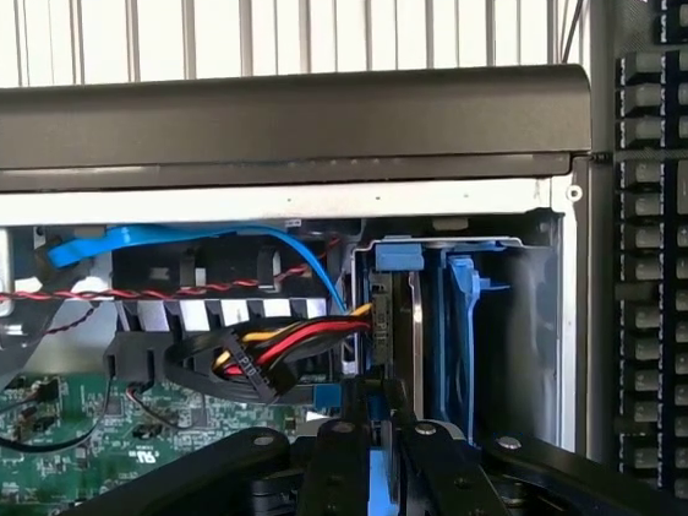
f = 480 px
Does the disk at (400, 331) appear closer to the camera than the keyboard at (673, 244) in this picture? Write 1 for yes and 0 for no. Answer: 1
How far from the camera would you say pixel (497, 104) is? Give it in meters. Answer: Its depth is about 0.152 m.
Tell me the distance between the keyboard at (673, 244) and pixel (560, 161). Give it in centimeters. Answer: I'd say 18.9 cm.
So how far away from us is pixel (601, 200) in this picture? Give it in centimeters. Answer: Around 31.1 cm.
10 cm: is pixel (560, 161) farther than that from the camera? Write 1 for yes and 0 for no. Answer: 1
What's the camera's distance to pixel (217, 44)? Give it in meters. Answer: Roughly 0.333 m from the viewpoint.
